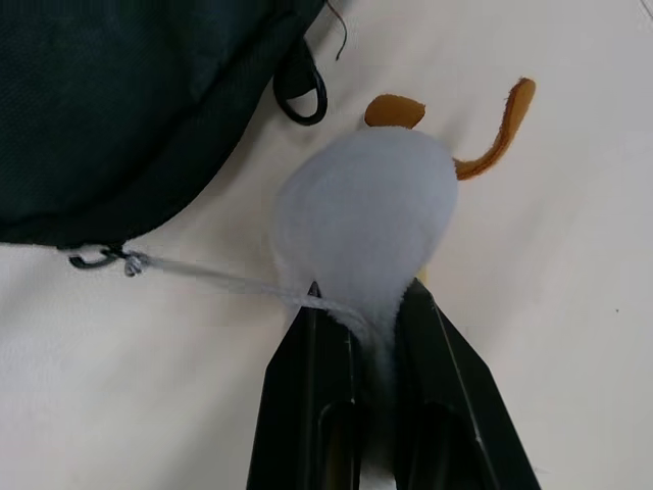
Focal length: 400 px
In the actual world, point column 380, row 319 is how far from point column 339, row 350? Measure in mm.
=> That's roughly 10 mm.
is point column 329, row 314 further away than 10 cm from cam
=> no
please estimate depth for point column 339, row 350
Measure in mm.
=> That's 63 mm.
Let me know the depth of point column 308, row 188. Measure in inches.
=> 3.7 in or so.
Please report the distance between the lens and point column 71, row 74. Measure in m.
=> Depth: 0.091 m.
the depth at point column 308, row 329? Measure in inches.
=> I'd say 2.6 in.
